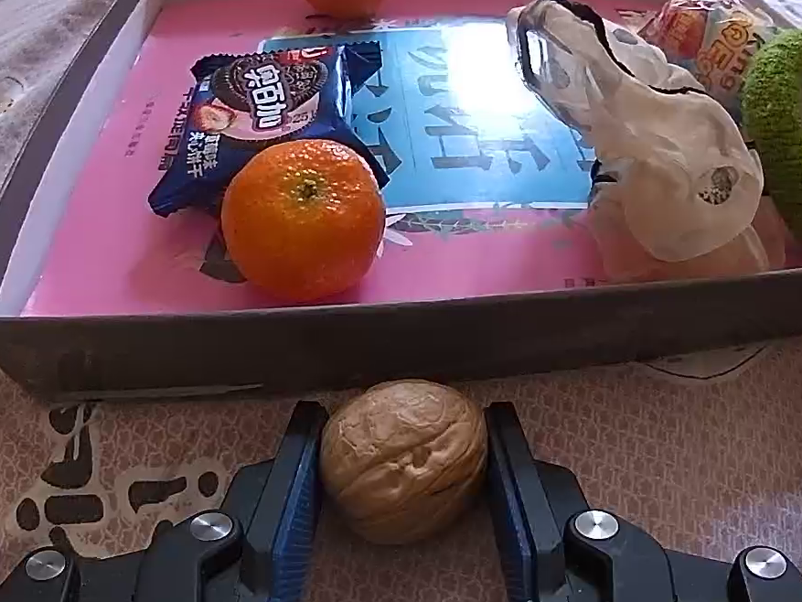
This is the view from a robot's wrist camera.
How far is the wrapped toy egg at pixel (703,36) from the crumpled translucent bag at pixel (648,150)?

approximately 10.5 centimeters

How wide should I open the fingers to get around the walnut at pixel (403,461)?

approximately 3.1 centimeters

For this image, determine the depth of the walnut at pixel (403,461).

approximately 9.7 centimeters

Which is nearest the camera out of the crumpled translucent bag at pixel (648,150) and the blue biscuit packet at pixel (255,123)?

the crumpled translucent bag

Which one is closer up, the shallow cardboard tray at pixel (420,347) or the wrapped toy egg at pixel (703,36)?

the shallow cardboard tray

